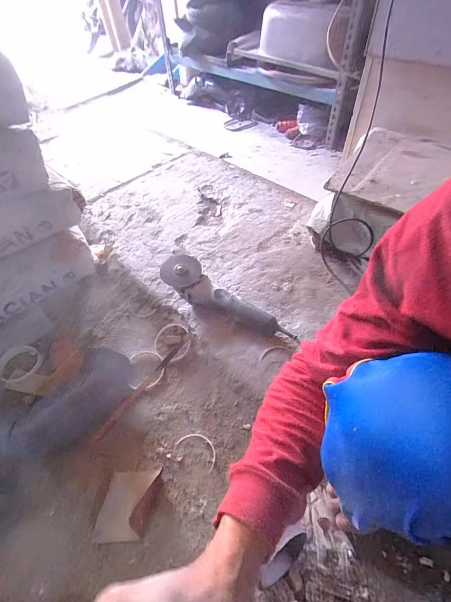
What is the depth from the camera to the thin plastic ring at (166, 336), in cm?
72.8
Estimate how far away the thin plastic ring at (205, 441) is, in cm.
58.9
